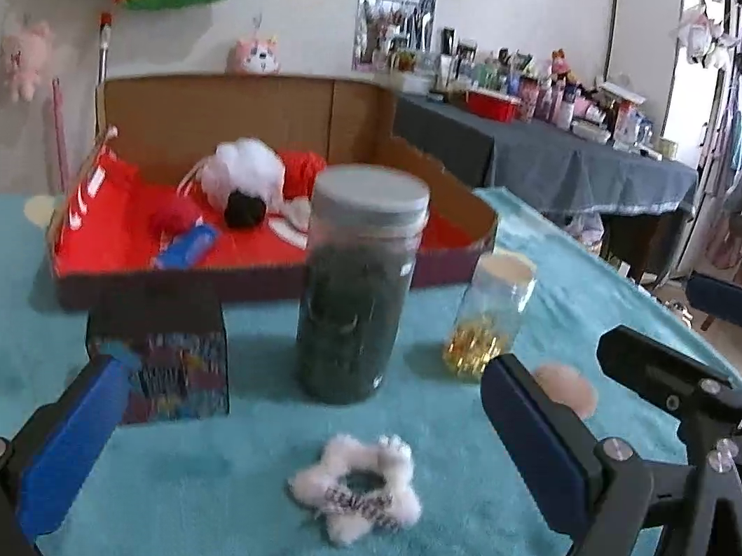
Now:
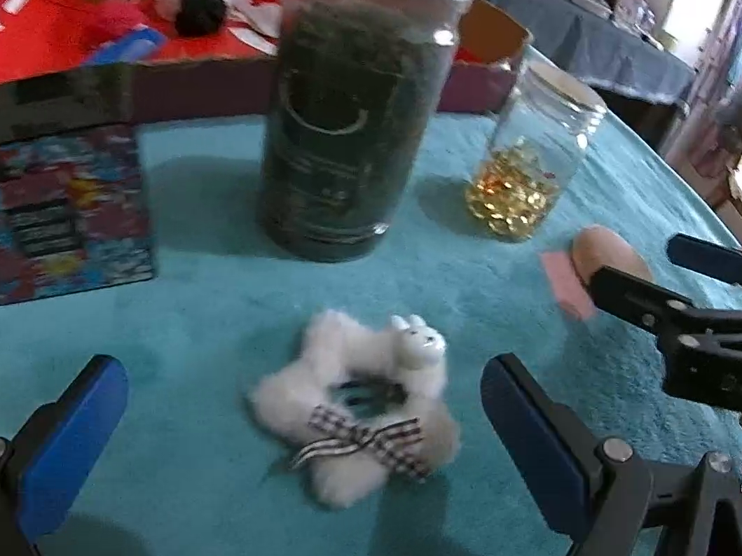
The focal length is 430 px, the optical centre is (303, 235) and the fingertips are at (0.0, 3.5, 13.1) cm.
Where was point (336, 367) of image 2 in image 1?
[342, 466]
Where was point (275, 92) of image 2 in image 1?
[304, 295]
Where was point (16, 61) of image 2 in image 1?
[102, 244]
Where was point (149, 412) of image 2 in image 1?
[224, 493]
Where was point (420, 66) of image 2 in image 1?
[391, 288]
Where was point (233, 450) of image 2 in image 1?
[278, 514]
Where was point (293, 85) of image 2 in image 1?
[315, 301]
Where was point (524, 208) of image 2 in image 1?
[481, 360]
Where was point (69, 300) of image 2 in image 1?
[171, 424]
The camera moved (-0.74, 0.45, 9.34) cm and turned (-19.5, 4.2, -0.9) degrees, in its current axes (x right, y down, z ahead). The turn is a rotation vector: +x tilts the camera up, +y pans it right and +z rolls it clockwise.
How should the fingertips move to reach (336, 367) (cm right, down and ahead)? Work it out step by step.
Match in image 1: (342, 466)
Lens distortion: too large to triangulate
Estimated depth ~ 12.4 cm
Right of the camera ~ 1.0 cm
Down from the camera ~ 4.0 cm
From the fingertips = (right, down, depth) - fingertips = (1.0, 4.0, 12.4) - (0.0, 3.5, 13.1) = (1.0, 0.5, -0.7) cm
Between the fingers? yes
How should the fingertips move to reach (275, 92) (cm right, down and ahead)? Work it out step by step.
Match in image 1: (304, 295)
Lens distortion: too large to triangulate
Estimated depth ~ 13.6 cm
Right of the camera ~ -0.9 cm
Down from the camera ~ -4.7 cm
From the fingertips = (right, down, depth) - fingertips = (-0.9, -4.7, 13.6) - (0.0, 3.5, 13.1) = (-0.9, -8.2, 0.5) cm
Between the fingers? no
